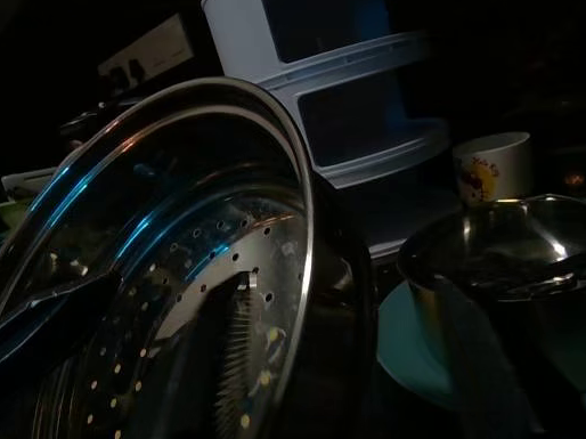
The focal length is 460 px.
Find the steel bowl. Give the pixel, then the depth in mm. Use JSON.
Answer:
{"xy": [511, 251], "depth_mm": 334}

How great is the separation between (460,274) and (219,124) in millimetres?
224

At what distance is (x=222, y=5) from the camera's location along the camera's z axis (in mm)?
461

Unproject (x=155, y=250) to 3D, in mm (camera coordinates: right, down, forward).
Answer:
(-62, 14, 210)

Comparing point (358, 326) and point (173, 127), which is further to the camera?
point (173, 127)

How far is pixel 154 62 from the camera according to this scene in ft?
3.072

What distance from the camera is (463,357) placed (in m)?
0.087

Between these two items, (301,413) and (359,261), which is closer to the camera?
(301,413)

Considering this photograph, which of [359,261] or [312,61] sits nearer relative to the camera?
[359,261]

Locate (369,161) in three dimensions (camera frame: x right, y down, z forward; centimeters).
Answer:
(7.7, -5.9, 46.1)

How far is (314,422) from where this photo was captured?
0.084 m

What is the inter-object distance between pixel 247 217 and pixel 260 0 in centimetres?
32.1

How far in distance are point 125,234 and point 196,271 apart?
0.039 metres

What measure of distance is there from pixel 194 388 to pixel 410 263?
0.867 feet

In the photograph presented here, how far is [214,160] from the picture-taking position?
0.624 ft

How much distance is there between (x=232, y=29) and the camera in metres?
0.471

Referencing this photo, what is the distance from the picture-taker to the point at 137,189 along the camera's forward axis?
0.676 feet

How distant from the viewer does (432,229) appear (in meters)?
0.351
